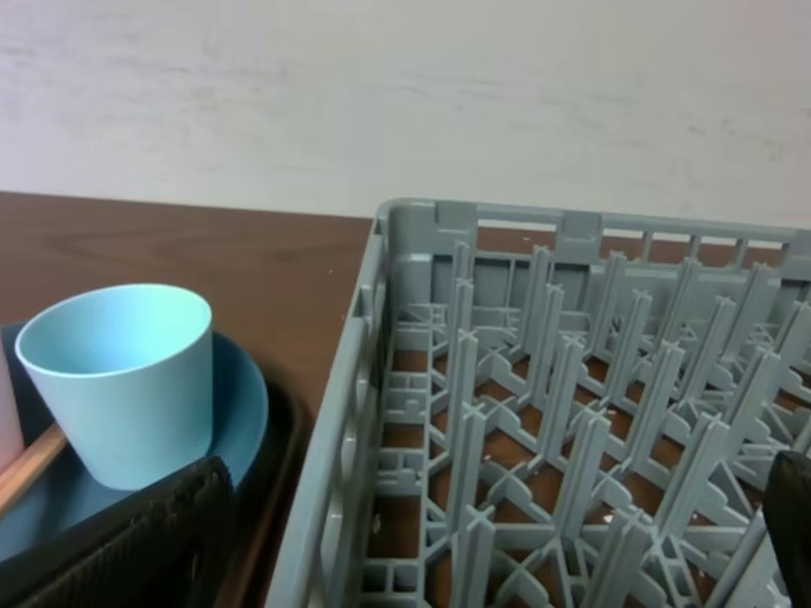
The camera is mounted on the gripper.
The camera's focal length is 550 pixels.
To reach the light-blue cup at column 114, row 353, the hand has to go left.
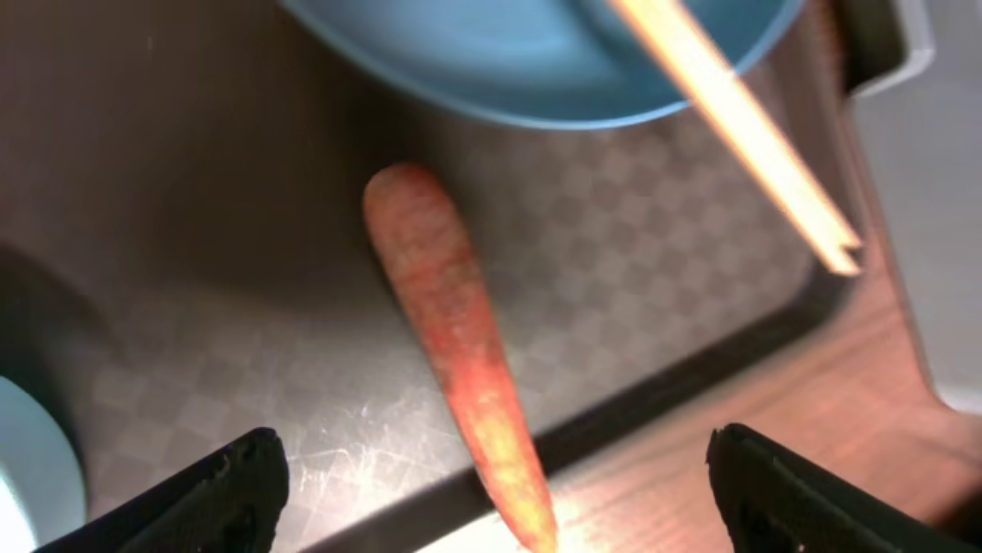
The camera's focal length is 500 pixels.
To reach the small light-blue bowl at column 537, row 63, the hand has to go right.
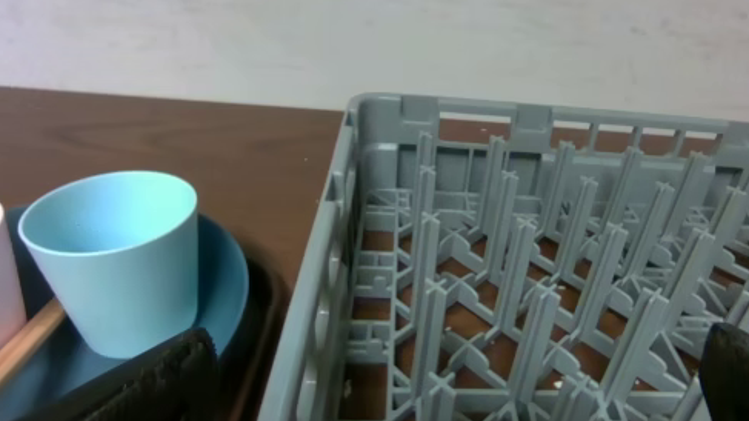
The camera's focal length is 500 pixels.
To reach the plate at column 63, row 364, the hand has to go left.
